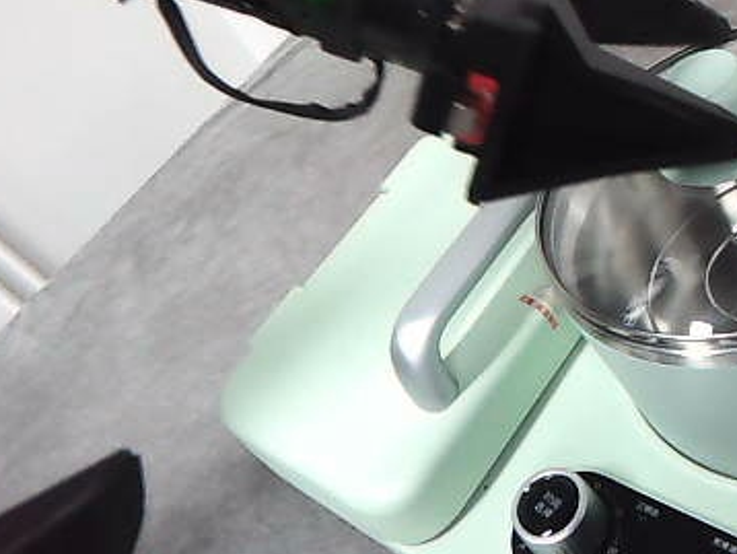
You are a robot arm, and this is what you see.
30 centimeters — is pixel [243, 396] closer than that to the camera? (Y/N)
N
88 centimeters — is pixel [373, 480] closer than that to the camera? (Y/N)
Y
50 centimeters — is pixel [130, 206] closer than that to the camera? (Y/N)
N
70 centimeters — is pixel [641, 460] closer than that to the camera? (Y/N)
Y
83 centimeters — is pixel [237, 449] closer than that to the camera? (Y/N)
Y
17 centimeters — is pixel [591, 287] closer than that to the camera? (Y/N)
N
